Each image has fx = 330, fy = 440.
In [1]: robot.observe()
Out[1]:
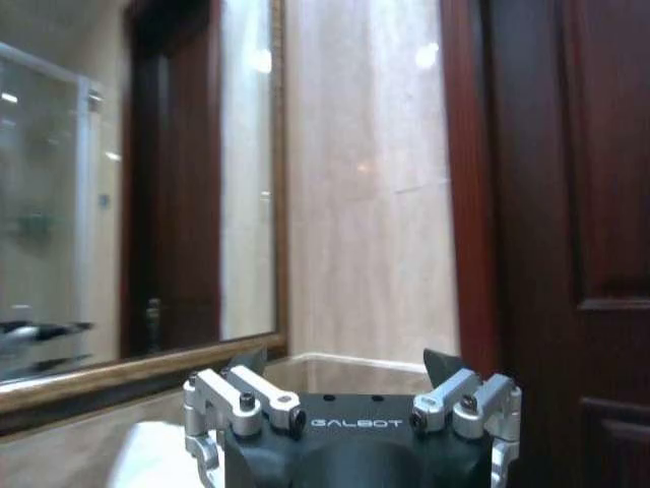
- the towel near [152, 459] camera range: 424 mm
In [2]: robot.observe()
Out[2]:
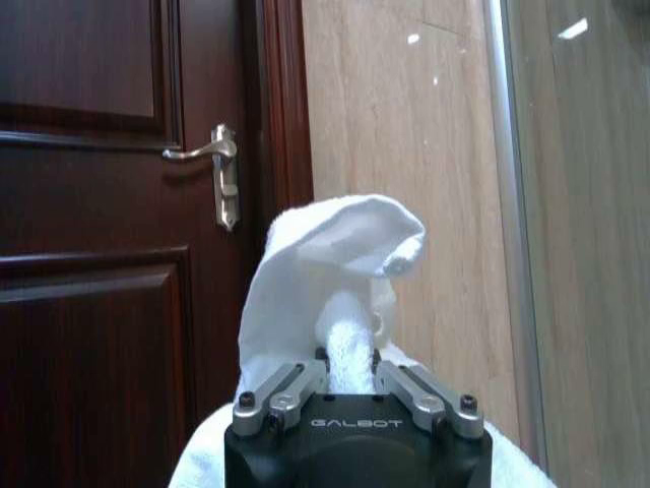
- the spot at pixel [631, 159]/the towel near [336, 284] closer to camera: the towel near [336, 284]
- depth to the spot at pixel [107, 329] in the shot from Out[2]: 529 mm
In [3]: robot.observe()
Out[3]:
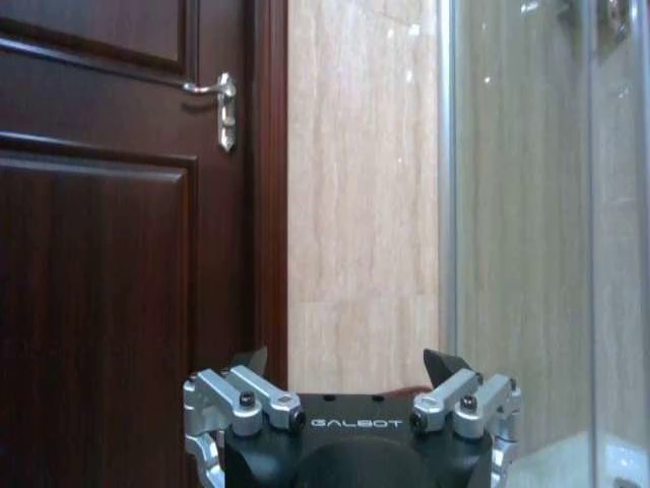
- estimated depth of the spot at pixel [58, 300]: 696 mm
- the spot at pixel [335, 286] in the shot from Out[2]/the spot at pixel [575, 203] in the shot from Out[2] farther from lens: the spot at pixel [575, 203] in the shot from Out[2]
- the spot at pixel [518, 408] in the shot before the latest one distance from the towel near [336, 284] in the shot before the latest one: 757 mm
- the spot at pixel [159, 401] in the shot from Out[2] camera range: 556 mm
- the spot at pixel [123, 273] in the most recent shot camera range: 747 mm
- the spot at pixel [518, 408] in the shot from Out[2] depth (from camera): 763 mm
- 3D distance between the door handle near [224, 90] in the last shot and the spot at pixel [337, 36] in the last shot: 316 mm
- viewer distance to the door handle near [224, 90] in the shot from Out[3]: 840 mm
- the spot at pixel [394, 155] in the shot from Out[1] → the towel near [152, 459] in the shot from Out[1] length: 632 mm
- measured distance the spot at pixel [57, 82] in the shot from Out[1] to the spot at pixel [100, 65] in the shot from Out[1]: 338 mm
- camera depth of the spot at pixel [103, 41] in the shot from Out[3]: 738 mm
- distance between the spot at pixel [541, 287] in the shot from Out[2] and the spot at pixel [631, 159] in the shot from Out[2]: 614 mm
